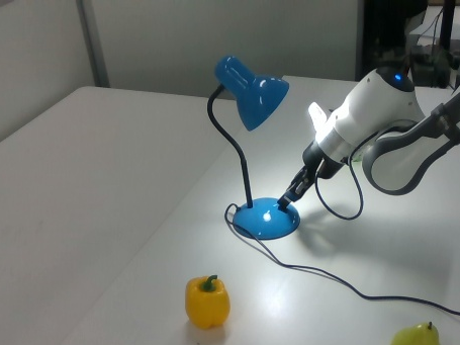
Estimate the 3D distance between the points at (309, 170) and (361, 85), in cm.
18.8
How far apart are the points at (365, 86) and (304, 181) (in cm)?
22.0
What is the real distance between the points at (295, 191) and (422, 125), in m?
0.293
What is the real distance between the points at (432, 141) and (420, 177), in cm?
6.6
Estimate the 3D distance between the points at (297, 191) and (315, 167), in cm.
5.8
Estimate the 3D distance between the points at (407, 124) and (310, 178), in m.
0.212
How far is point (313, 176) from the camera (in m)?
1.149
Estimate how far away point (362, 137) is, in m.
1.072
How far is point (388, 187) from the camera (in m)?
1.001
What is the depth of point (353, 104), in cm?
104.3
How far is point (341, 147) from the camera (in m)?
1.087
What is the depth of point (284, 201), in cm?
123.5
